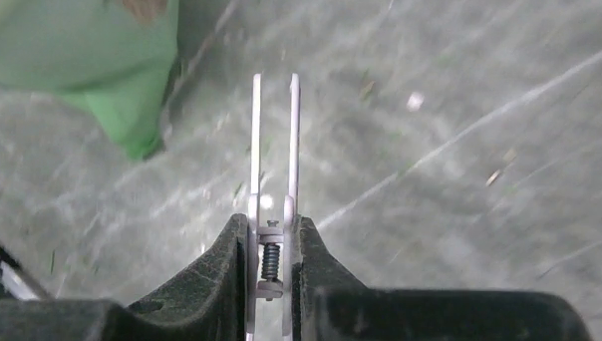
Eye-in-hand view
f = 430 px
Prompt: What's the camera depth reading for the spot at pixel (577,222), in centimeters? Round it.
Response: 20 cm

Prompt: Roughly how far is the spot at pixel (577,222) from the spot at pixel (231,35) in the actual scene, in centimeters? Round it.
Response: 20 cm

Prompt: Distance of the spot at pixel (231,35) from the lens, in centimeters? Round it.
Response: 25 cm

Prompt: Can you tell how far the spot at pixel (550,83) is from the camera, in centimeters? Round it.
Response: 21 cm

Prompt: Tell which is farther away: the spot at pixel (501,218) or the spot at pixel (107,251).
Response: the spot at pixel (107,251)

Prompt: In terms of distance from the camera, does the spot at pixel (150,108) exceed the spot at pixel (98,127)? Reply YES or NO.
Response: NO

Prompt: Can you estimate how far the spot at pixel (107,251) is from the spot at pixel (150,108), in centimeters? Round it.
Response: 9 cm

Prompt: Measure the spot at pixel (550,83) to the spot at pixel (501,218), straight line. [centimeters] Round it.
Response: 7 cm

